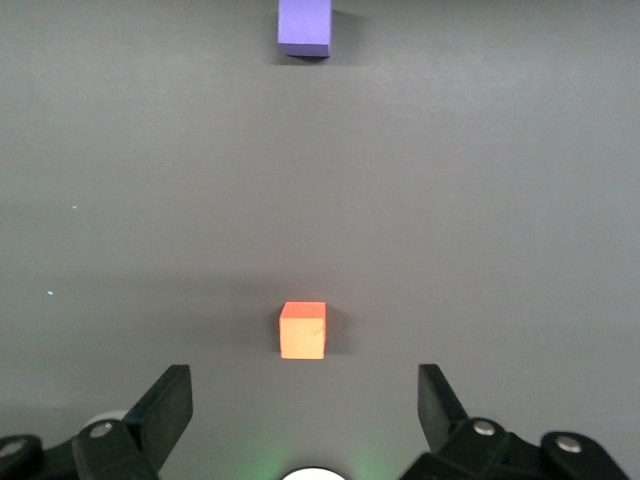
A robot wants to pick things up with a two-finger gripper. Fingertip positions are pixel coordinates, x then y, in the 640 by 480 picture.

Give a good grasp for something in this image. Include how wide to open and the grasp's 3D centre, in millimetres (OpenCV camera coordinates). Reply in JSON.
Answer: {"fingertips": [[276, 327], [331, 328]], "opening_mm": 81, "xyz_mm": [-28, 129, 574]}

